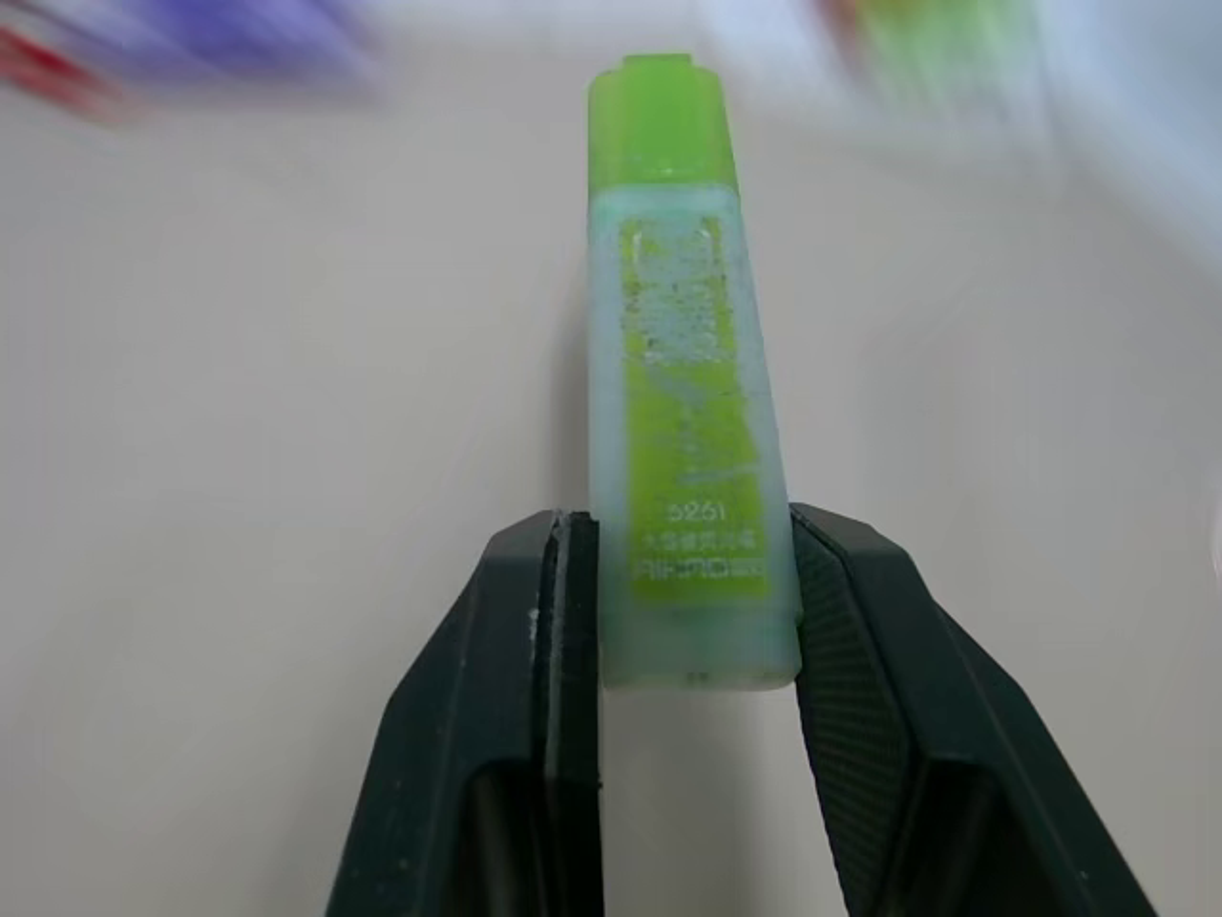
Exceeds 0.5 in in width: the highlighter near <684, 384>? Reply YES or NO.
YES
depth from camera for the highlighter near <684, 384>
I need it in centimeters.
9.7
